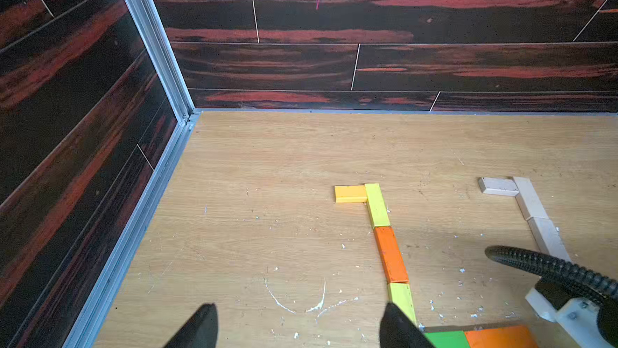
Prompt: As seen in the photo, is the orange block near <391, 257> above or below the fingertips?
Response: In the photo, the orange block near <391, 257> is above the fingertips.

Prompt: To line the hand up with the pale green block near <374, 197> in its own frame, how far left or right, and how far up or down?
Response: It's 0.154 m right and 0.136 m down in the gripper's frame.

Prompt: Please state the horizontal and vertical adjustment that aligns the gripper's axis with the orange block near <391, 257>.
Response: To line the gripper up with the orange block near <391, 257> in its own frame, it should move 0.157 m right and 0.182 m down.

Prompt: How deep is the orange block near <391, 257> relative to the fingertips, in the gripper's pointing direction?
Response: The orange block near <391, 257>: 0.222 m.

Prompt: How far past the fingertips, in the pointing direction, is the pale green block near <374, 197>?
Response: 0.320 m.

